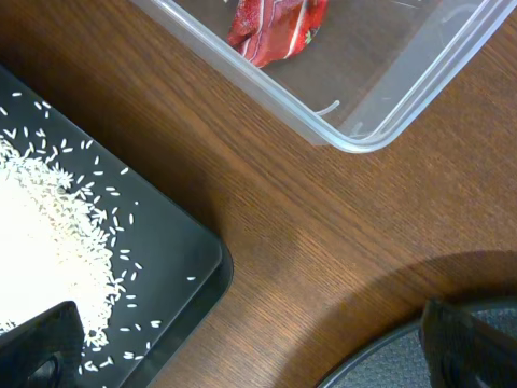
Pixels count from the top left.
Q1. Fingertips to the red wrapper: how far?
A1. 0.184 m

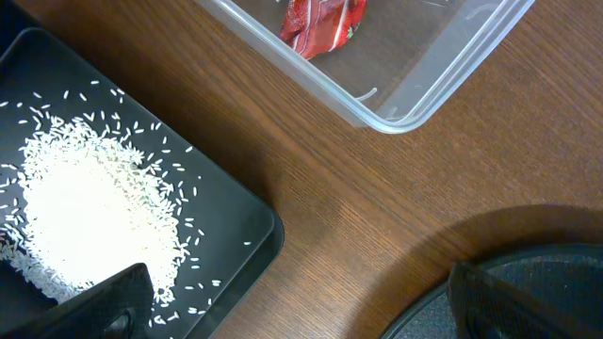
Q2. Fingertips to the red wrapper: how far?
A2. 0.184 m

